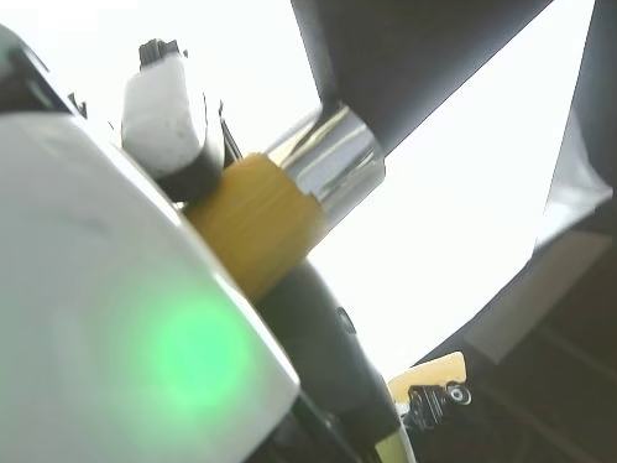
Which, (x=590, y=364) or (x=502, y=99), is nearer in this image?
(x=502, y=99)

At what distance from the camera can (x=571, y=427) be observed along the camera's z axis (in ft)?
6.335

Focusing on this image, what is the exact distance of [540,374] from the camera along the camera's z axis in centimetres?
214.6

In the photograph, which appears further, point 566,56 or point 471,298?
point 471,298

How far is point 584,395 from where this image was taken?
2007 mm

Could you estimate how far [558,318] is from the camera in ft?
7.029

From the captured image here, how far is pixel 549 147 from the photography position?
55.4 centimetres

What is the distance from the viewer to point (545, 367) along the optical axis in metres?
2.150

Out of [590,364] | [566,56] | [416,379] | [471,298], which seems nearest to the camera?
[416,379]

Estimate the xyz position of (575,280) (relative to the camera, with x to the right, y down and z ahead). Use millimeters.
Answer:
(1421, 258, 2116)

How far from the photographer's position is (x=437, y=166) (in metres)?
0.443

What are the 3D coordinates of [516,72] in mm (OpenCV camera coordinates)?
(215, -165, 429)

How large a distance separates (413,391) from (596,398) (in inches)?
89.65

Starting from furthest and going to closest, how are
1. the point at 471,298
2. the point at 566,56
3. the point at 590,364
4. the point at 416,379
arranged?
the point at 590,364 → the point at 471,298 → the point at 566,56 → the point at 416,379

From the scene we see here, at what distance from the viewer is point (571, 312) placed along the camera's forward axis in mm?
2145

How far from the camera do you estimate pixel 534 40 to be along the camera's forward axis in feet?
1.378

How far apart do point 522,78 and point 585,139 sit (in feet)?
0.835

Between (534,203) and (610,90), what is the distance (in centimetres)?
17.7

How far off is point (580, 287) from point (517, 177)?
2018mm

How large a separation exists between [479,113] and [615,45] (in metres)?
0.233

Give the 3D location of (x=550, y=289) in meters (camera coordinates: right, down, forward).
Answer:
(1.271, 0.301, 2.092)

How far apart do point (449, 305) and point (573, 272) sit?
187.7 centimetres
